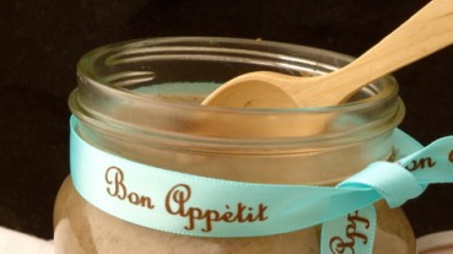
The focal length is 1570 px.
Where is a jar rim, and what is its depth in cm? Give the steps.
Pixel: (136, 76)
Endpoints: (77, 76), (399, 98)
Size in the image = sqrt((399 - 77)^2 + (98 - 76)^2) = 323 px
Real size ≈ 7.9 cm
Depth = focal length * real size / size in the image = 1570 * 7.9 / 323 = 38.4 cm
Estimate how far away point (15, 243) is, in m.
0.47
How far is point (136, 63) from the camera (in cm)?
39.5
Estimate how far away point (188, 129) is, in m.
0.35
